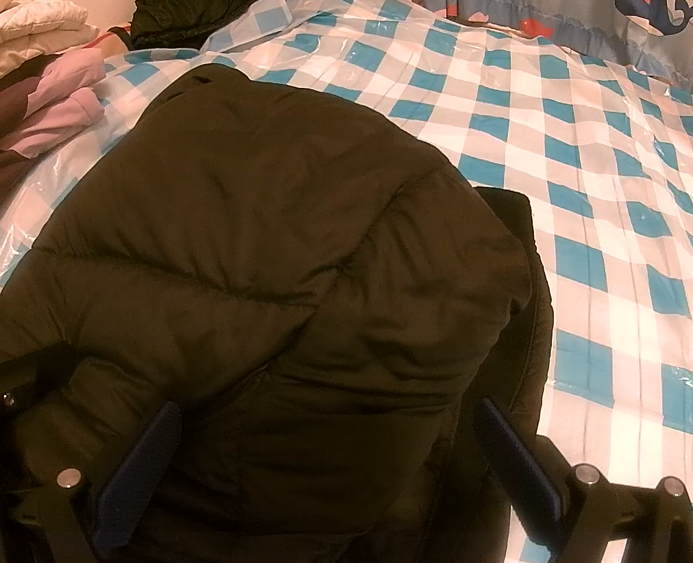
please estimate depth for the point at <258, 71>
Answer: 536mm
What depth does the camera see the point at <562, 556> at?
Answer: 43mm
Find the distance between the point at <518, 43> and the camera.
Answer: 552mm
Depth-wise, which is further back, the point at <275, 81> or the point at <470, 20>?
Answer: The point at <470, 20>
Estimate the distance that separates the point at <587, 444> and the point at <518, 43>.
Answer: 723mm
Give me the range from the camera to the point at <587, 444>.
Answer: 180mm
